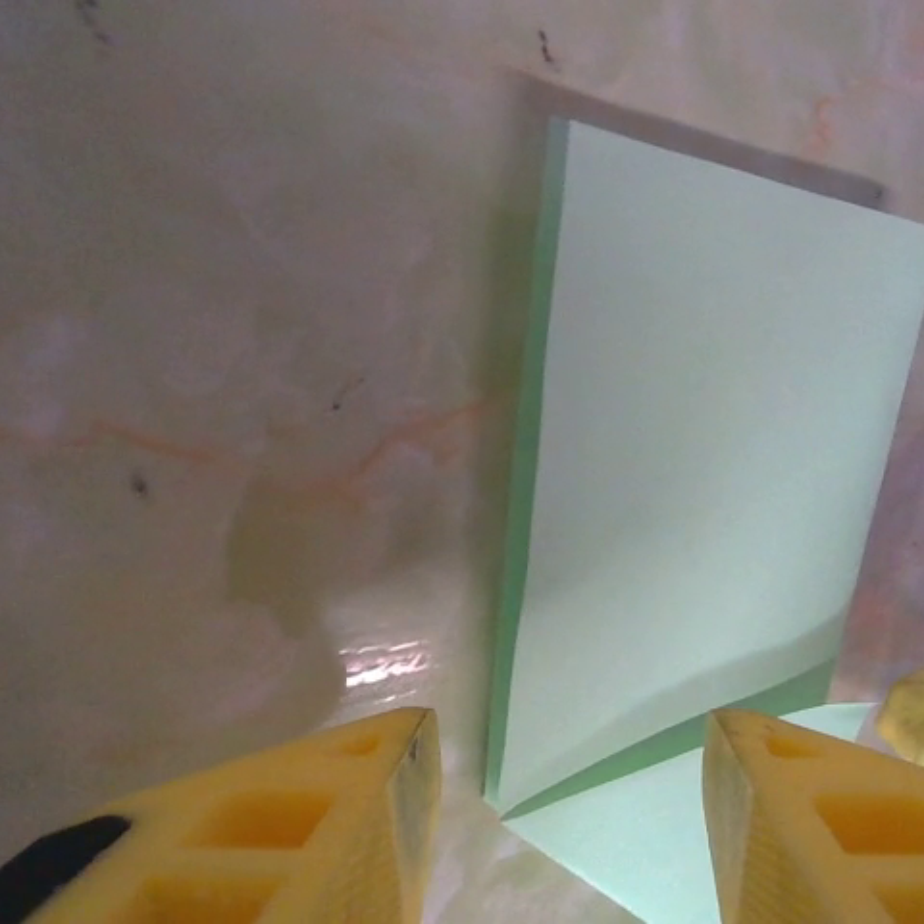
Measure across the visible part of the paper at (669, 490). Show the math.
Physical span ≈ 12.7 cm
Edge pixels: (574, 867), (749, 173)
Span in pixels = sqrt((749 - 574)^2 + (867 - 173)^2) = 716 px
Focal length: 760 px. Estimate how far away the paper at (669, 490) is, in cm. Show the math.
Distance = focal length * physical span / span in pixels = 760 * 12.7 / 716 = 13.5 cm
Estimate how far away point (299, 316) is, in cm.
8.5
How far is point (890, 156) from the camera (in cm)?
15.9
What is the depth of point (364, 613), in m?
0.099
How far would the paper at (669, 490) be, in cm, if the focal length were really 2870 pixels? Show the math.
Distance = focal length * physical span / span in pixels = 2870 * 12.7 / 716 = 50.9 cm
